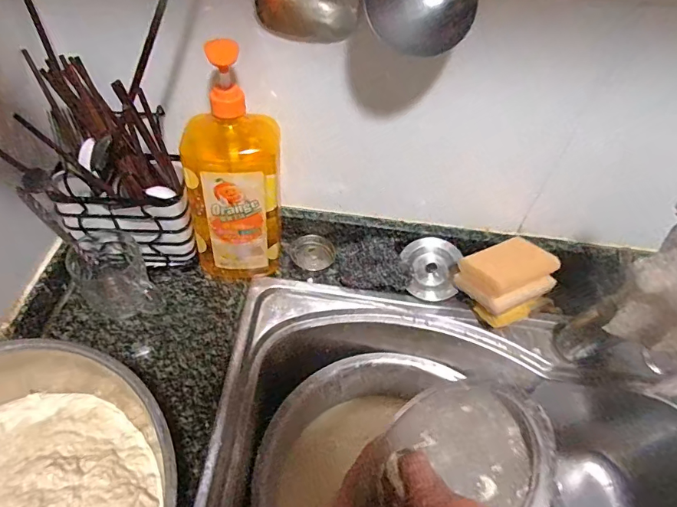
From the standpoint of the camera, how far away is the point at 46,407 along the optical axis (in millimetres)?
397

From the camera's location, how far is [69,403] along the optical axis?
0.404m

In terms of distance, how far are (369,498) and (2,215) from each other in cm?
48.7

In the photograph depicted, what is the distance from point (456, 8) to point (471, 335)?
35.9 cm

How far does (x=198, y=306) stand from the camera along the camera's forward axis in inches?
21.08

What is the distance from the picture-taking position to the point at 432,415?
1.323ft

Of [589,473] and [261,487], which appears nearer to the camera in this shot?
[261,487]

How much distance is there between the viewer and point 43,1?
16.69 inches

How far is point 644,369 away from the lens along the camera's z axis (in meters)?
0.558

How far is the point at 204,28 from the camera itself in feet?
1.494

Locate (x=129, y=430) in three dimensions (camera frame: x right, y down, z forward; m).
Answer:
(-0.197, 0.167, 0.399)

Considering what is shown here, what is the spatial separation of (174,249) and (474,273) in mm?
354

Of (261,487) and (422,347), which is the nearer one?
(261,487)

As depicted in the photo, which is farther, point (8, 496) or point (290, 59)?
point (290, 59)

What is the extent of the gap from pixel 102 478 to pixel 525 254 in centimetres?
49.5

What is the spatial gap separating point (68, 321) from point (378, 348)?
388 millimetres

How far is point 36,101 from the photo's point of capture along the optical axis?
1.419 feet

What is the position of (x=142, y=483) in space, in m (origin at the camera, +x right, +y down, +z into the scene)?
(-0.170, 0.200, 0.368)

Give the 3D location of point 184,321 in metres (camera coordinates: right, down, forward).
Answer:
(-0.187, 0.082, 0.519)

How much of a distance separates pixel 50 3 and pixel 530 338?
0.653 m

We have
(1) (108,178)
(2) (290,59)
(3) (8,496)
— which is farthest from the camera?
(2) (290,59)

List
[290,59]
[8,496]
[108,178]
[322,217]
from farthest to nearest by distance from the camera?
[322,217] → [290,59] → [108,178] → [8,496]

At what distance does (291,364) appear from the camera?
0.543m
